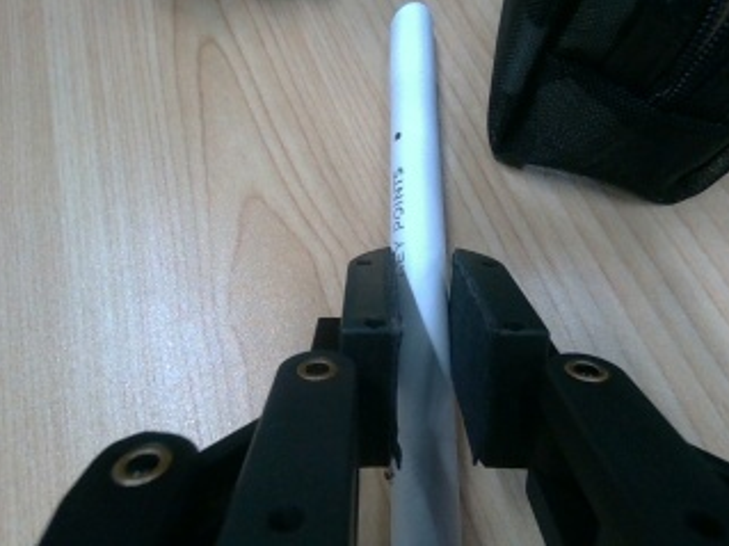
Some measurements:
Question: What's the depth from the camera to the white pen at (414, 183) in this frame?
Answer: The distance between the lens and the white pen at (414, 183) is 4 inches.

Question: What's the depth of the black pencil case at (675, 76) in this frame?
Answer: The distance between the lens and the black pencil case at (675, 76) is 3 inches.

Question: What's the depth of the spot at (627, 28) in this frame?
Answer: The distance between the lens and the spot at (627, 28) is 3 inches.

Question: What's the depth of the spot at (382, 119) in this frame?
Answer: The distance between the lens and the spot at (382, 119) is 5 inches.

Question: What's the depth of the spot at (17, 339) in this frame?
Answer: The distance between the lens and the spot at (17, 339) is 4 inches.

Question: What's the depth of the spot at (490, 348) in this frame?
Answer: The distance between the lens and the spot at (490, 348) is 3 inches.

